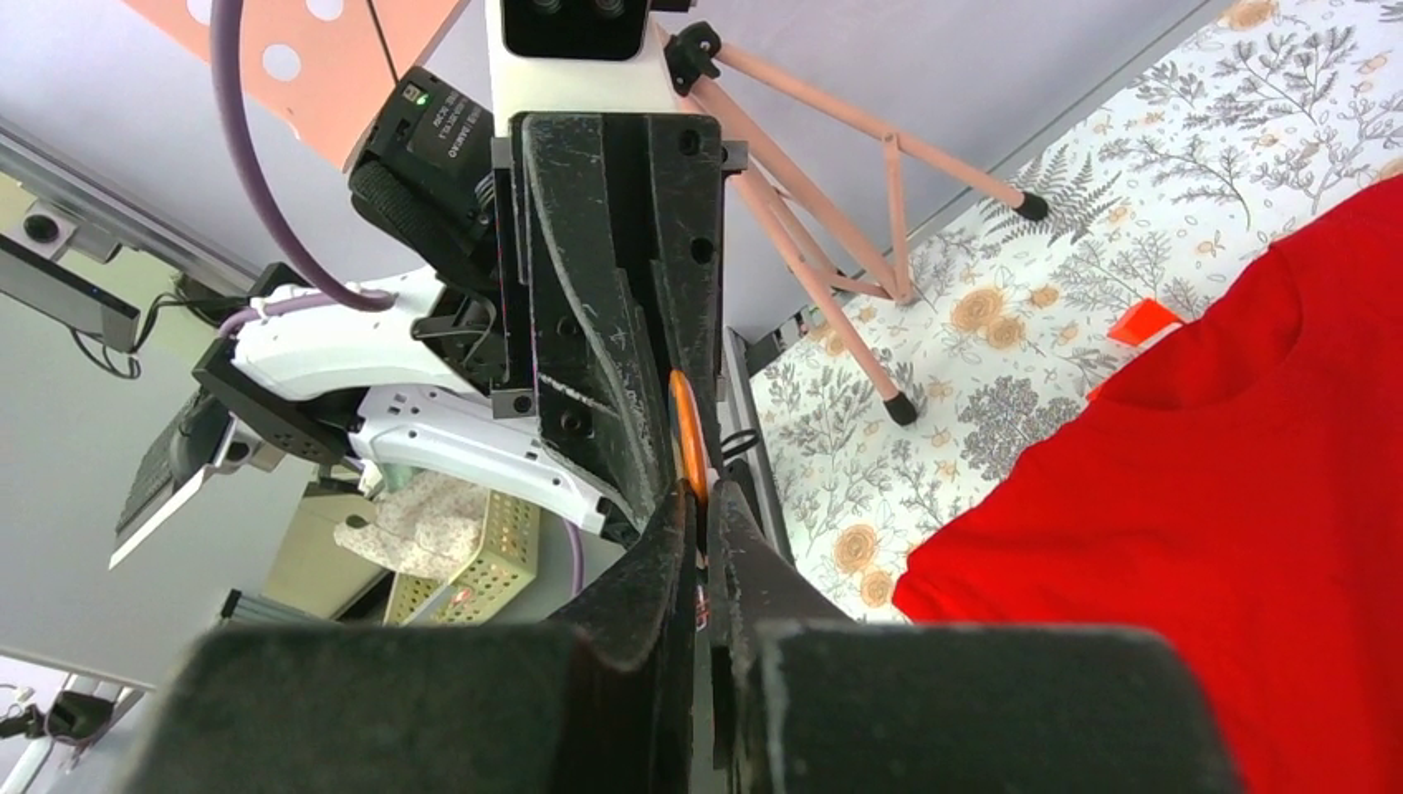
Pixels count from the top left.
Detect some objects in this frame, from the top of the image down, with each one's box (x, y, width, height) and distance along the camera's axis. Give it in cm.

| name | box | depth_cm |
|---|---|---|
| red cloth | [893, 179, 510, 615] | 36.9 |
| beige cloth | [334, 471, 156, 110] | 91.3 |
| yellow plastic basket | [384, 491, 157, 134] | 83.9 |

